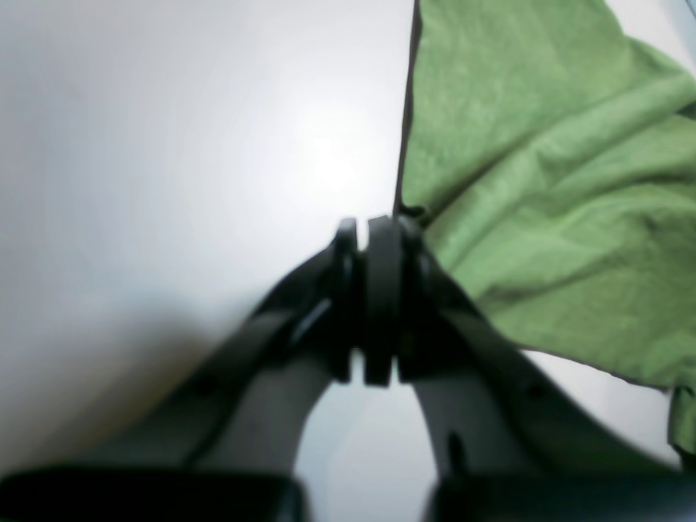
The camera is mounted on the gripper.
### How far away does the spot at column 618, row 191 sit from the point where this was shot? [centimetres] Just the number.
29.5

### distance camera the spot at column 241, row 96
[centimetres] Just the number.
17.5

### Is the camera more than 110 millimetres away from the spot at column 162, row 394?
Yes

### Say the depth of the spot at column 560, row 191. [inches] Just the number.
10.3

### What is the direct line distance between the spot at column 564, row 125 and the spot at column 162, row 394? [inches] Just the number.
11.0

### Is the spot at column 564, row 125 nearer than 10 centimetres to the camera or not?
No

